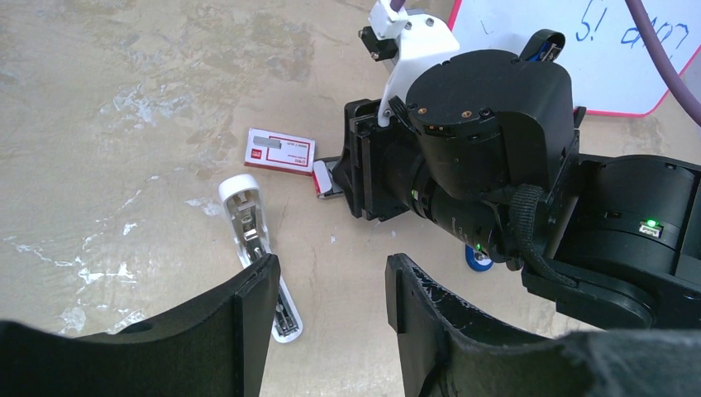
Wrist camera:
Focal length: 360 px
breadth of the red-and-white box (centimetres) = 3.8
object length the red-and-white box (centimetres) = 6.7
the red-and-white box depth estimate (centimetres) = 36.2
